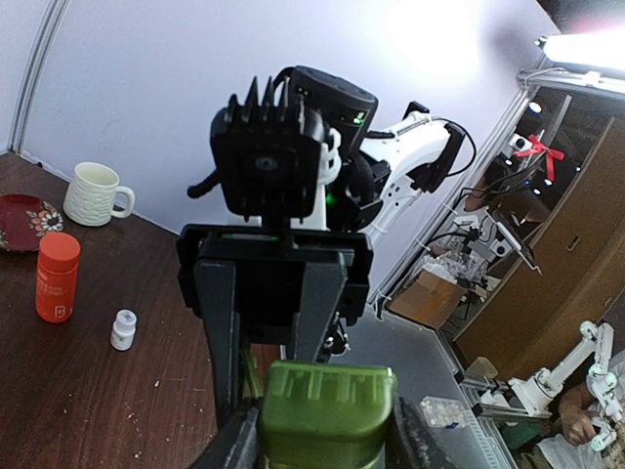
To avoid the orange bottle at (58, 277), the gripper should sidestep right.
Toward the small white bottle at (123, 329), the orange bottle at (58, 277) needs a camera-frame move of 56 millimeters to the right, 67 millimeters down and 54 millimeters forward.
